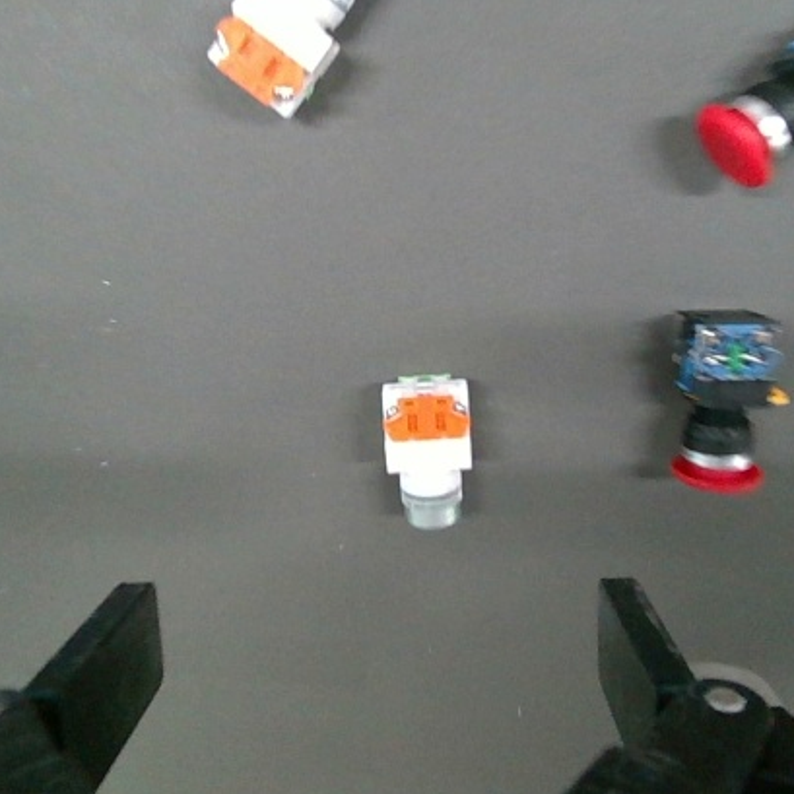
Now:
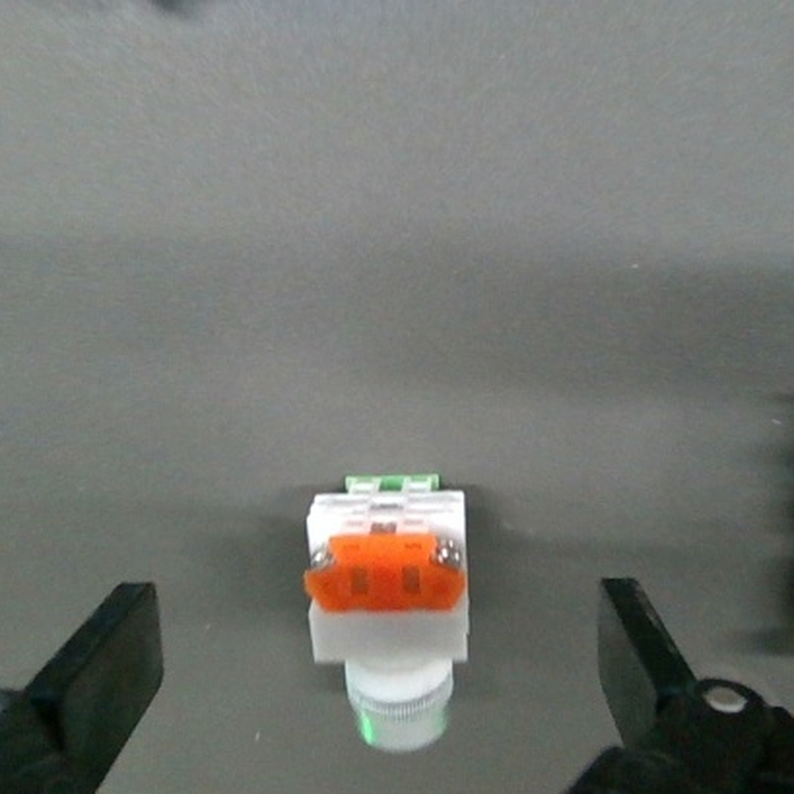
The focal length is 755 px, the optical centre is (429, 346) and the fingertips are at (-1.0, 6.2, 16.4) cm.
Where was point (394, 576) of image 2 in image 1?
[431, 419]
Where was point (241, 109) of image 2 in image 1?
[344, 173]
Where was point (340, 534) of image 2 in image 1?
[402, 397]
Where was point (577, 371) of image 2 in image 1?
[525, 312]
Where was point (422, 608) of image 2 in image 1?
[447, 437]
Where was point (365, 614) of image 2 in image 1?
[416, 442]
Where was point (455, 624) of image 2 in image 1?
[464, 446]
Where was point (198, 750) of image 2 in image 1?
[305, 555]
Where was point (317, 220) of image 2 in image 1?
[384, 231]
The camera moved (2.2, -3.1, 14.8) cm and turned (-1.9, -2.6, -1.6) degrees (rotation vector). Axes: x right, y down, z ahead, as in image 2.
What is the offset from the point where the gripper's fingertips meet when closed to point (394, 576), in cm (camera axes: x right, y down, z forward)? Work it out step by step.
Same point in image 1: (431, 419)
Lens distortion: small
With the camera's turn undone = (431, 419) rotated by (1.9, 2.6, 1.6) degrees = (464, 394)
Disparity in y = 394 − 576 = -182 px
Pixels from centre = 394 − 346 = 48 px
Depth = (focal length × move down − pixels from centre × move ahead) ÷ disparity = (755 × (-3.1) − 48 × 14.8) ÷ (-182) = (-2340.5 − 710.4) ÷ (-182) = -3050.9 ÷ (-182) = 16.8 cm
Right of the camera = (x − centre x) × depth ÷ focal length = (394 − 429) × 16.8 ÷ 755 = -0.8 cm
Down from the camera = (y − centre y) × depth ÷ focal length = (576 − 346) × 16.8 ÷ 755 = 5.1 cm
From the fingertips = (right, down, depth) − fingertips = (-0.8, 5.1, 16.8) − (-1.0, 6.2, 16.4) = (0.2, -1.1, 0.4) cm
If I closed now, would that point be between the fingertips? maybe
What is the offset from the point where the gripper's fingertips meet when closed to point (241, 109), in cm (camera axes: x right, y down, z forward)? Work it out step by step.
Same point in image 1: (344, 173)
Lens distortion: small
With the camera's turn undone = (344, 173) rotated by (1.9, 2.6, 1.6) degrees = (383, 145)
Disparity in x = 383 − 241 = 142 px
Pixels from centre = 383 − 429 = -46 px
Depth = (focal length × move right − pixels from centre × move ahead) ÷ disparity = (755 × 2.2 − (-46) × 14.8) ÷ 142 = (1661 − (-680.8)) ÷ 142 = 2341.8 ÷ 142 = 16.5 cm
Right of the camera = (x − centre x) × depth ÷ focal length = (241 − 429) × 16.5 ÷ 755 = -4.1 cm
Down from the camera = (y − centre y) × depth ÷ focal length = (109 − 346) × 16.5 ÷ 755 = -5.2 cm
From the fingertips = (right, down, depth) − fingertips = (-4.1, -5.2, 16.5) − (-1.0, 6.2, 16.4) = (-3.1, -11.4, 0.1) cm
If I closed now, would that point be between the fingertips? no
